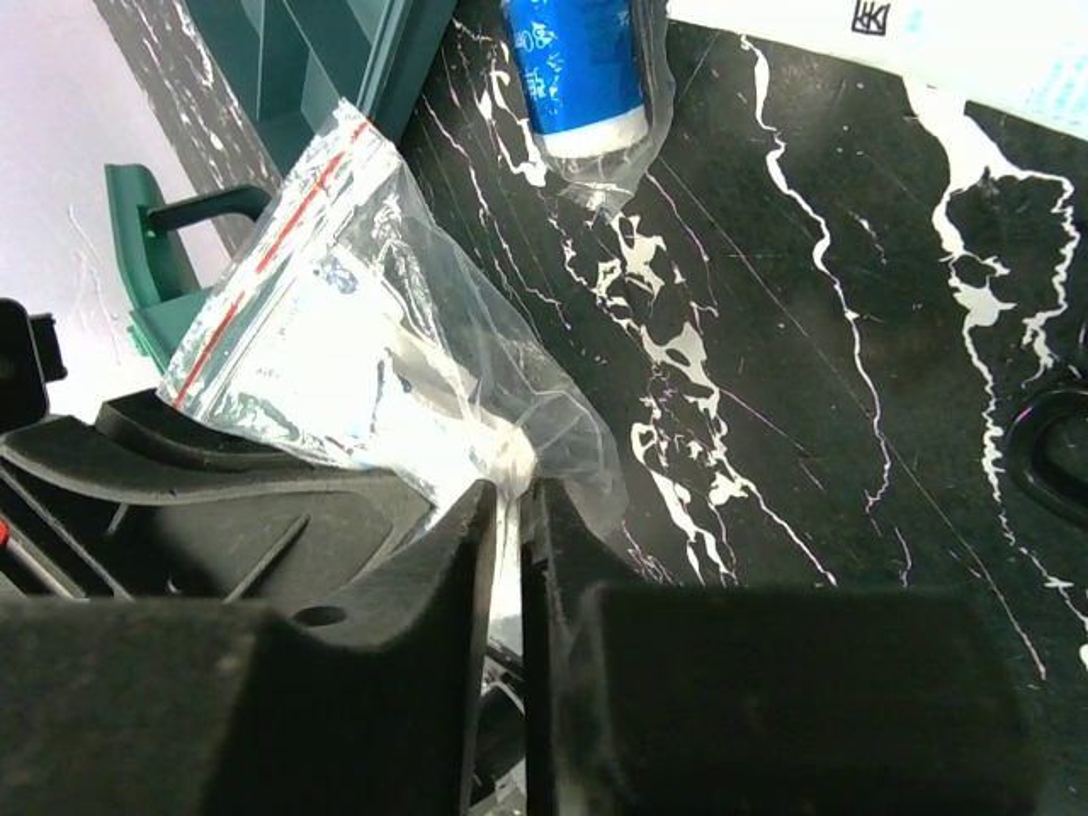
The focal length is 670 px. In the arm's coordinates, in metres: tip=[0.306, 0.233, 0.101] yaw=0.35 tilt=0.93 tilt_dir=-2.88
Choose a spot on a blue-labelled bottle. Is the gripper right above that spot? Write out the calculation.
Blue-labelled bottle: at (575, 55)
Spot straight below the gripper: (560, 458)
Error right in the picture ≈ -0.052 m, ignoring height (the point only appears right of the landing spot because of the viewpoint)
Error up in the picture ≈ 0.066 m
Picture right, in the arm's axes = (cos(yaw), sin(yaw)) = (cos(0.35), sin(0.35)) = (0.939, 0.343)
Picture up, in the arm's axes = (-sin(yaw), cos(yaw)) = (-0.343, 0.939)
Move = error right × picture right + error up × picture up = -0.052 × (0.939, 0.343) + 0.066 × (-0.343, 0.939) = (-0.071, 0.044) m
Target = tip + move = (0.306, 0.233) + (-0.071, 0.044) = (0.235, 0.277) m
Length of the move = √((-0.071)² + 0.044²) = 0.084 m
Lined up (within 0.02 m)? 0.084 ≥ 0.02, so no
